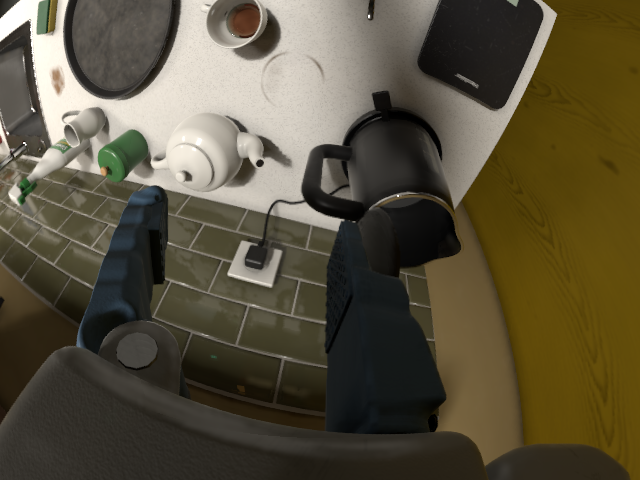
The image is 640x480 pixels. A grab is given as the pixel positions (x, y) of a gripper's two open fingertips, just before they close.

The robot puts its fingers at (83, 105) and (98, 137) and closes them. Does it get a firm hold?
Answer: No

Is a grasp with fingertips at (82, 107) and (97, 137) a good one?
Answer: No

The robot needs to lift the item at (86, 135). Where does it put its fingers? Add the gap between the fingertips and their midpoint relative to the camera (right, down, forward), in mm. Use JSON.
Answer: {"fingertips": [[76, 112], [90, 140]], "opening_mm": 80, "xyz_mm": [-524, -252, 341]}

